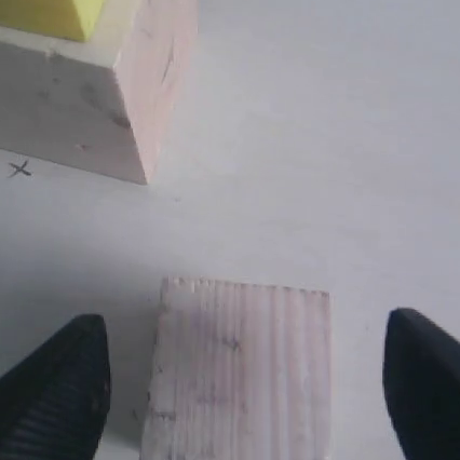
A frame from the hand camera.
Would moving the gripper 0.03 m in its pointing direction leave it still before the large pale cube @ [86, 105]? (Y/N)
Y.
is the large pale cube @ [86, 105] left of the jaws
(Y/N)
Y.
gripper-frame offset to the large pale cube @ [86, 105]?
Left 0.048 m, up 0.044 m and forward 0.066 m.
